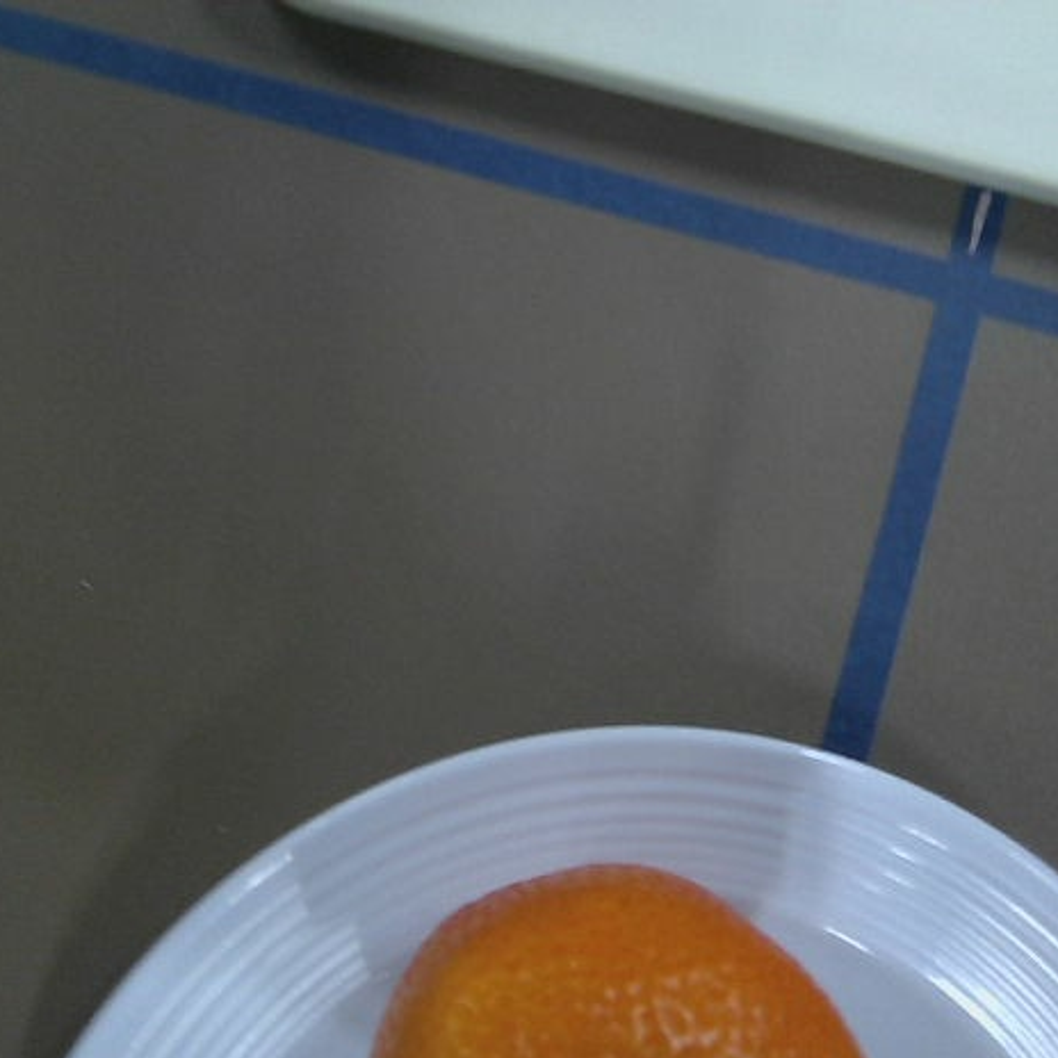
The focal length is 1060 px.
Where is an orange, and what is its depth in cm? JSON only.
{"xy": [605, 979], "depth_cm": 14.7}
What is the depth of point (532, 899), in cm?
16.3
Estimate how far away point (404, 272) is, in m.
0.232
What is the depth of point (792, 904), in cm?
19.0
